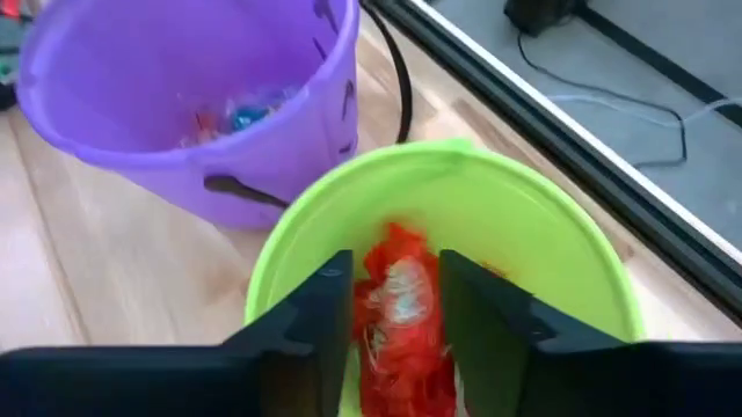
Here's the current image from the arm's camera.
Comparing distances from the fingertips to the green bucket seen at (465, 232) and to the red wrapper seen at (399, 289), the shorter one belongs to the red wrapper.
